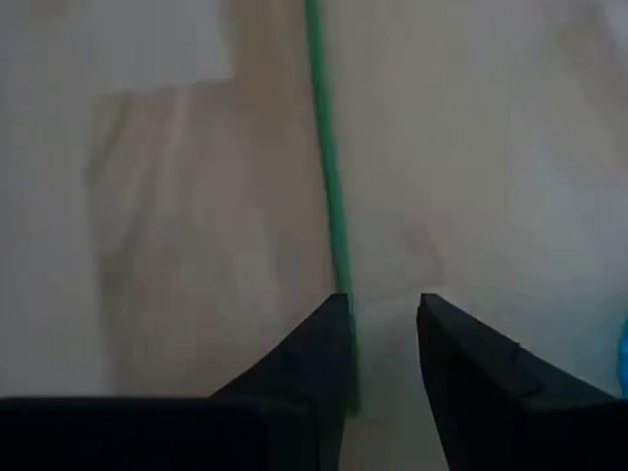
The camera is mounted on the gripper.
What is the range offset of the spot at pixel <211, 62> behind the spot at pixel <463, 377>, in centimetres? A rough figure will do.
6 cm.

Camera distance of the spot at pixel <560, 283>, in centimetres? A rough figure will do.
12 cm.

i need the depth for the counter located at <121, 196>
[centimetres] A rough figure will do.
12 cm.

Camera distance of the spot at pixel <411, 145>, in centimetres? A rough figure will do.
13 cm.

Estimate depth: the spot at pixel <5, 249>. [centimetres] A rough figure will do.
12 cm.

